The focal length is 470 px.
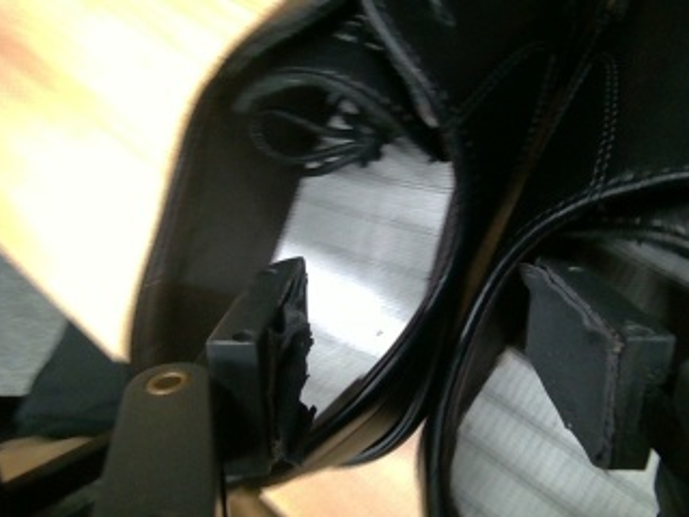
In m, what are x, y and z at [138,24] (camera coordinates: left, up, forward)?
(0.104, 0.119, 0.245)

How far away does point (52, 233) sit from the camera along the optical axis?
0.816 ft

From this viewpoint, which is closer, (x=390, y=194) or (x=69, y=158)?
(x=390, y=194)

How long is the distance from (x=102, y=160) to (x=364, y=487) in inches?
7.83

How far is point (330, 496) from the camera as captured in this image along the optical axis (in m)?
0.19

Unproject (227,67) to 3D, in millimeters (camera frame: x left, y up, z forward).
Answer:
(29, 47, 118)

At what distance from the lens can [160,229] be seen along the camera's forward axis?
0.13 m

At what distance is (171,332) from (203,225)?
0.104 feet

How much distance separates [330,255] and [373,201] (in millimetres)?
28

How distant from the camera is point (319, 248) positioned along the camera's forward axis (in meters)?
0.19

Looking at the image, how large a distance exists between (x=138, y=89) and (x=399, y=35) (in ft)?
0.63

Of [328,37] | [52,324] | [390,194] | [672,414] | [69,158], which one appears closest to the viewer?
[672,414]

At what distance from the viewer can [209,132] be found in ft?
0.41

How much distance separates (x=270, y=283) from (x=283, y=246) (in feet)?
0.32

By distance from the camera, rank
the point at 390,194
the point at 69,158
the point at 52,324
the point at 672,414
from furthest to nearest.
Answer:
1. the point at 52,324
2. the point at 69,158
3. the point at 390,194
4. the point at 672,414

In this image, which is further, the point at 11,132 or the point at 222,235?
the point at 11,132

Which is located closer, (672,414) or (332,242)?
(672,414)

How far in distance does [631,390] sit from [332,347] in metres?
0.13

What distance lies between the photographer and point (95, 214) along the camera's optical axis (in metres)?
0.24

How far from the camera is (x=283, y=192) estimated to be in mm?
173

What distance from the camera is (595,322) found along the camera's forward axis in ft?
0.23

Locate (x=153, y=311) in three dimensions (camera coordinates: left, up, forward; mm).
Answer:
(48, -13, 121)

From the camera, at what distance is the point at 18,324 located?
113.5 cm
